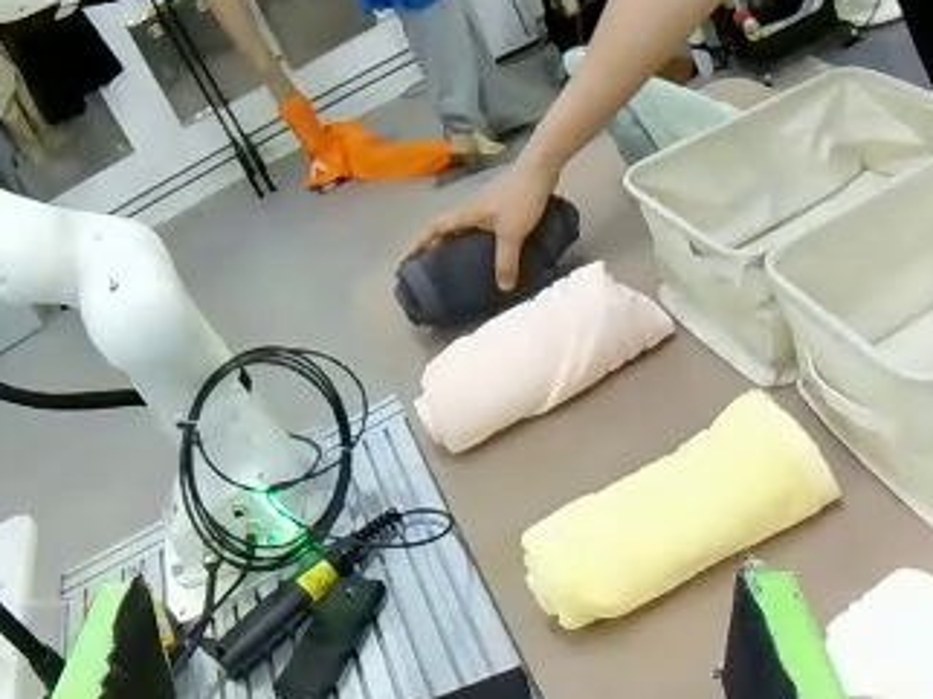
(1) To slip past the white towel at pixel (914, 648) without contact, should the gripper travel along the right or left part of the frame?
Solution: left
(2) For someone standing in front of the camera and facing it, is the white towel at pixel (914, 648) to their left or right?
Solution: left
